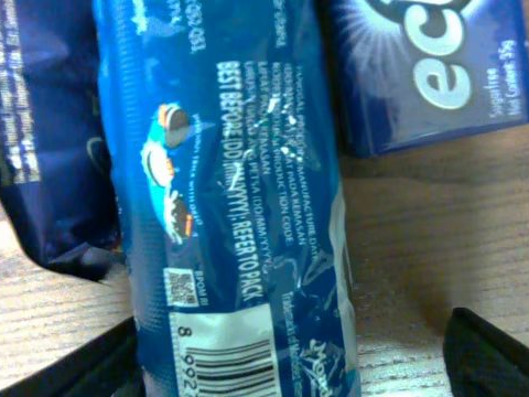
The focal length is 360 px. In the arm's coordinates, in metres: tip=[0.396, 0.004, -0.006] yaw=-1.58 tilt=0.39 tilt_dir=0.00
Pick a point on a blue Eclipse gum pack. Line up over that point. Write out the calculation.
Blue Eclipse gum pack: pixel (433, 62)
Spot straight below the gripper: (301, 325)
Gap right in the image ≈ 0.026 m
Gap up in the image ≈ 0.062 m
Image right, in the arm's axes = (cos(yaw), sin(yaw)) = (cos(-1.58), sin(-1.58)) = (-0.009, -1.000)
Image up, in the arm's axes = (-sin(yaw), cos(yaw)) = (1.000, -0.009)
Move = gap right · image right + gap up · image up = 0.026 · (-0.009, -1.000) + 0.062 · (1.000, -0.009) = (0.062, -0.027) m
Target = tip + move = (0.396, 0.004) + (0.062, -0.027) = (0.458, -0.023) m
Distance to move = √(0.062² + (-0.027)²) = 0.068 m
Lined up before moving (within 0.02 m)? 0.068 ≥ 0.02, so no
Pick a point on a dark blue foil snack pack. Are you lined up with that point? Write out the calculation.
Dark blue foil snack pack: pixel (28, 39)
Spot straight below the gripper: (301, 325)
Gap right in the image ≈ -0.057 m
Gap up in the image ≈ 0.067 m
Image right, in the arm's axes = (cos(yaw), sin(yaw)) = (cos(-1.58), sin(-1.58)) = (-0.009, -1.000)
Image up, in the arm's axes = (-sin(yaw), cos(yaw)) = (1.000, -0.009)
Move = gap right · image right + gap up · image up = -0.057 · (-0.009, -1.000) + 0.067 · (1.000, -0.009) = (0.068, 0.056) m
Target = tip + move = (0.396, 0.004) + (0.068, 0.056) = (0.464, 0.060) m
Distance to move = √(0.068² + 0.056²) = 0.088 m
Lined up (within 0.02 m)? 0.088 ≥ 0.02, so no
